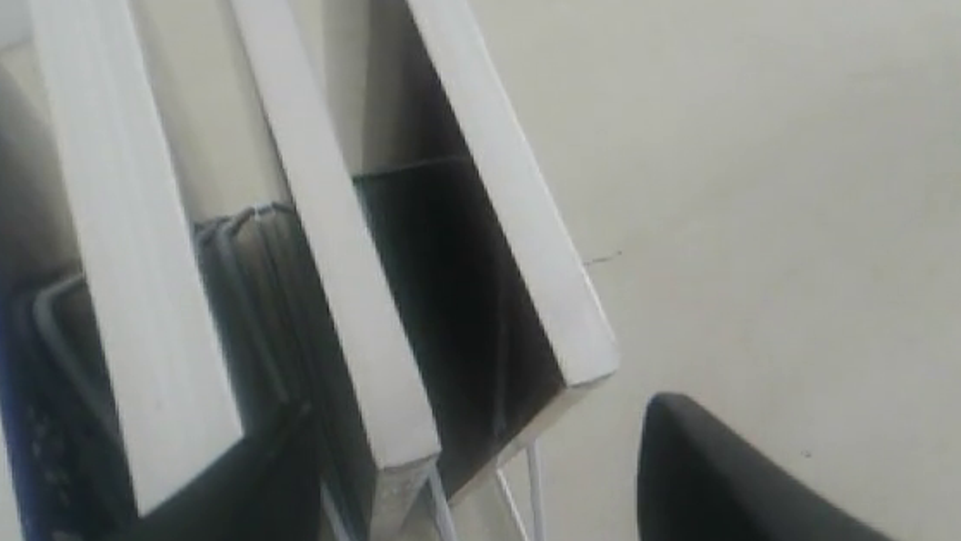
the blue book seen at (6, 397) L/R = Left.
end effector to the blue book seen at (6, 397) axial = 2.0 cm.
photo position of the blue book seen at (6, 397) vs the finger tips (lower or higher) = Higher.
